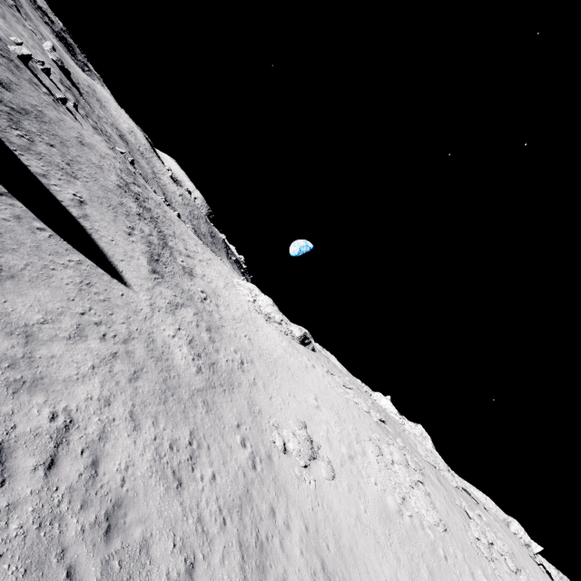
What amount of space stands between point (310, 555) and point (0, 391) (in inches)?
513

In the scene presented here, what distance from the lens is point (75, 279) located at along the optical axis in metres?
13.0

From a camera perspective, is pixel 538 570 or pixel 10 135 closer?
pixel 10 135

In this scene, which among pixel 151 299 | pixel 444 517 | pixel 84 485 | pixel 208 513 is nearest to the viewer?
pixel 84 485

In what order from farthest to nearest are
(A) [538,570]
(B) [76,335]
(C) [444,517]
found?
(A) [538,570], (C) [444,517], (B) [76,335]

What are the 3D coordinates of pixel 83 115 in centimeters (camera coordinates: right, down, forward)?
(-3348, -2833, 4709)

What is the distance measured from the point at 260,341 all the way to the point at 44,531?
23.8 metres

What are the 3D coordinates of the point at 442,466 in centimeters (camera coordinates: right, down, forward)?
(1816, 2098, 3469)

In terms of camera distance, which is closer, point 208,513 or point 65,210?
point 208,513

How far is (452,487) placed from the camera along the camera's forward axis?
31.5 m

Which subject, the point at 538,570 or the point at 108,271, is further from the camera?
the point at 538,570

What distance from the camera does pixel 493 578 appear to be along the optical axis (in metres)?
22.0

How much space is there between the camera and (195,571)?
7.79 meters

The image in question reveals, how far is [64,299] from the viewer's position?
11.5 metres

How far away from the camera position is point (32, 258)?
11.5 metres

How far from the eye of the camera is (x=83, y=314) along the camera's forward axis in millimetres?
11820

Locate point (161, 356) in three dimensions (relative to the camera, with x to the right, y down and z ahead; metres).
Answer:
(-6.52, 3.32, 14.64)

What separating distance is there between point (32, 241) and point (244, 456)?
44.1 ft

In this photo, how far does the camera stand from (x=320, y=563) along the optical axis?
40.9 feet

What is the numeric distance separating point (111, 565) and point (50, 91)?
135 feet

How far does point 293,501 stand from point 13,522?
39.4ft

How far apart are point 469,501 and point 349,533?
24.7 m

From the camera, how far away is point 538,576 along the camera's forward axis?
92.6 feet
